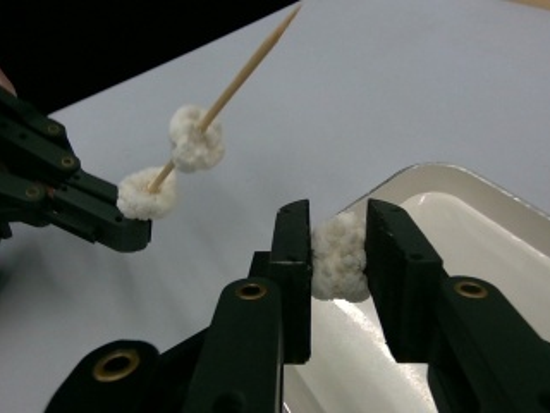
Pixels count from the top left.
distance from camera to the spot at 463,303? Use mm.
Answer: 62 millimetres
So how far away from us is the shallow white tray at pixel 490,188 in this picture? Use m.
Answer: 0.189 metres
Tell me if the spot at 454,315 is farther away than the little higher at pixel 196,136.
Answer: no
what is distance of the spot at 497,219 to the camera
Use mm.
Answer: 189 millimetres
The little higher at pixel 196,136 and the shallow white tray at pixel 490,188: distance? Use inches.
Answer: 6.0 inches
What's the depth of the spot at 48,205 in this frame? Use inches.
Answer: 6.6 inches
